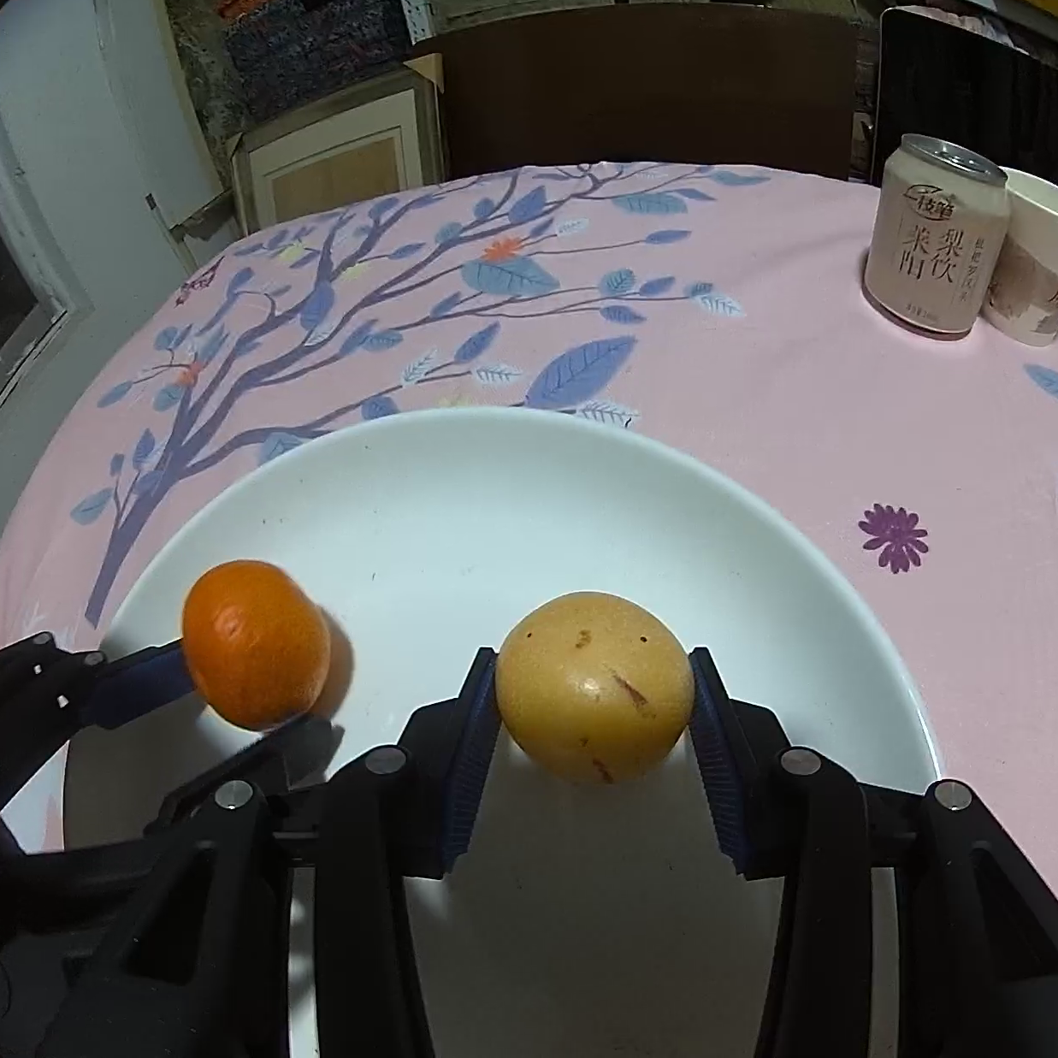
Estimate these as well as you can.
Prompt: From this photo, how wide is the speckled yellow fruit?
a. 2.5 cm
b. 4.1 cm
Response: b.

Prompt: Report the depth value at the speckled yellow fruit.
a. 73.1 cm
b. 18.9 cm
c. 37.2 cm
d. 9.6 cm
Response: d.

